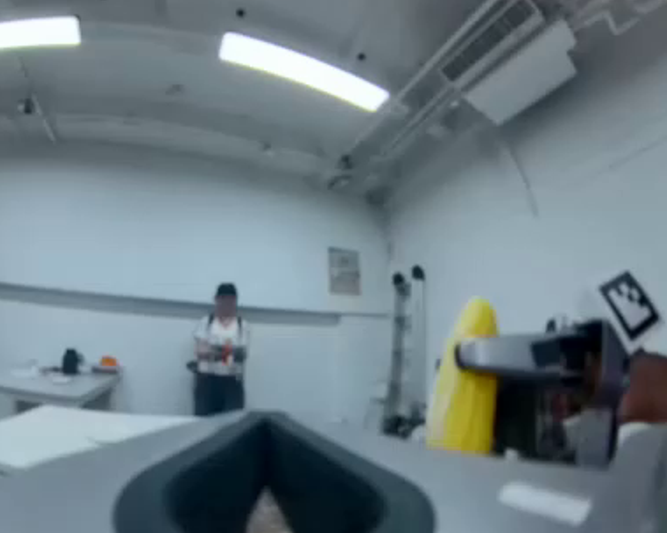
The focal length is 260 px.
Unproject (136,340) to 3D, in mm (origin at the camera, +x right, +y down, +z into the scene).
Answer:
(-1685, 650, 1833)

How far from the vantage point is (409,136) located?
8.888 ft

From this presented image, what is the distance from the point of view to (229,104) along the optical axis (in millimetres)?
2192

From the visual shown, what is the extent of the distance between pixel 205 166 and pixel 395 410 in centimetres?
348.9

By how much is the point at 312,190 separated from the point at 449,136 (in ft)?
5.504

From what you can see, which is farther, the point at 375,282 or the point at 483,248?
the point at 375,282

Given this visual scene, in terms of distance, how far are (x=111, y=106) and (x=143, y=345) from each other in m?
2.283

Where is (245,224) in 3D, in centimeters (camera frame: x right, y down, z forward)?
(-89.0, -44.7, 260.8)

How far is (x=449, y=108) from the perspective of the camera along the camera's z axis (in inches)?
91.86

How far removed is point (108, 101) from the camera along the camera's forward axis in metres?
1.687

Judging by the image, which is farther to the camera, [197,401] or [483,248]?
[483,248]

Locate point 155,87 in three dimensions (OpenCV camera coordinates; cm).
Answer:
(-148.7, -167.3, 178.3)

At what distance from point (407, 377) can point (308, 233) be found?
2013mm

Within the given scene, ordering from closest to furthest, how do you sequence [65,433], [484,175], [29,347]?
[65,433], [29,347], [484,175]

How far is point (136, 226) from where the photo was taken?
1995 millimetres

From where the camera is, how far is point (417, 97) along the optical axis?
2402mm

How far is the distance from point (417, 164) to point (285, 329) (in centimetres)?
250.0

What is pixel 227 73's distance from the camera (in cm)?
187.5

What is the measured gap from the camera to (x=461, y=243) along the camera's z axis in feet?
8.812

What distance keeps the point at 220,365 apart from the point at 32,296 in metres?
1.878

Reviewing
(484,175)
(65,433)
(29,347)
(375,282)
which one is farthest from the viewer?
(375,282)

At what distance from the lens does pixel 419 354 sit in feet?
9.254

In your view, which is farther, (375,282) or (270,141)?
(375,282)
